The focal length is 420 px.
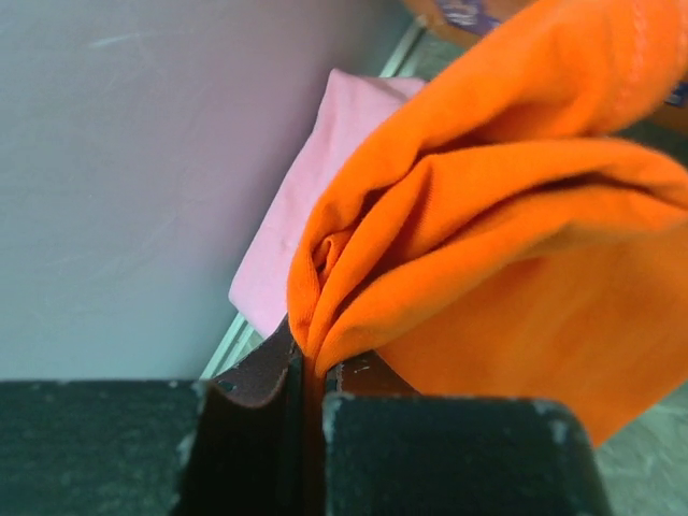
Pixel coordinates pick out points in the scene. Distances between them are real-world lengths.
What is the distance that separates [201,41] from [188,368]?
304mm

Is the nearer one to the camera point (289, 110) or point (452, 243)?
point (452, 243)

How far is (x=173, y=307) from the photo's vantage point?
1.153 feet

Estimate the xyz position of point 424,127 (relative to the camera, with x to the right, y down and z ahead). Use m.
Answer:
(0.020, -0.032, 0.102)

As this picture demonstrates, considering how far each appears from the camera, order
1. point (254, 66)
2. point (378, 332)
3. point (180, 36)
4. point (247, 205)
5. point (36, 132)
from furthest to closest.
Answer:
point (247, 205)
point (254, 66)
point (180, 36)
point (36, 132)
point (378, 332)

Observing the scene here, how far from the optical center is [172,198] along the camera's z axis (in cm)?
28.6

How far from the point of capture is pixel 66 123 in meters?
0.212

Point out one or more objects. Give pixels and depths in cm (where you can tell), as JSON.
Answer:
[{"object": "orange-red t-shirt", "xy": [505, 269]}, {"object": "wall", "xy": [129, 160], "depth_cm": 24.8}, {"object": "light pink t-shirt", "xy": [323, 172], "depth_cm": 31.2}]

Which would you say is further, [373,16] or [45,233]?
[373,16]

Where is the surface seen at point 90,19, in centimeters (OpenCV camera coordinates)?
(-11.7, -11.2, 19.4)

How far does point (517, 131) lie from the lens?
0.356ft

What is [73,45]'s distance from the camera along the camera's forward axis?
0.640ft

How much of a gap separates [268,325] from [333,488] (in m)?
0.303

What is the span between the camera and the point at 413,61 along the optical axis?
1.012 ft

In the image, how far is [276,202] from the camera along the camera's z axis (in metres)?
0.337

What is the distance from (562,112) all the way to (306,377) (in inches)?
3.58

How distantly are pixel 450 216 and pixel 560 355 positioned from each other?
0.423ft

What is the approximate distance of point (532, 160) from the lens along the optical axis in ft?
0.327
